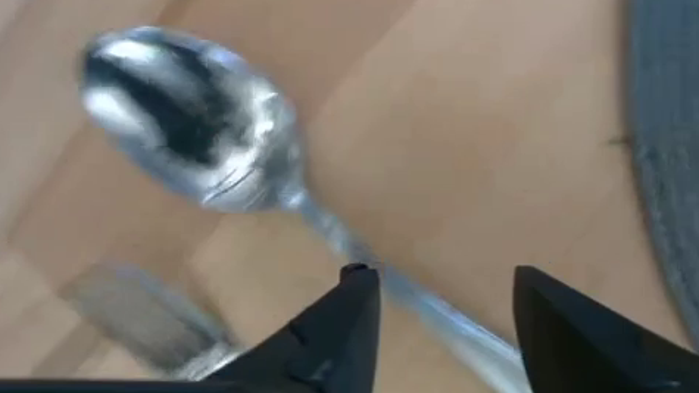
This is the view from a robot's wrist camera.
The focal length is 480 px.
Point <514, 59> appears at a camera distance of 13 cm.
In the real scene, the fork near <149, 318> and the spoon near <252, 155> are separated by 6 cm, point to point.
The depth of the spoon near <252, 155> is 13 cm.
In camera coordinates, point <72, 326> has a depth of 15 cm.
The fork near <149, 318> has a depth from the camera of 15 cm.
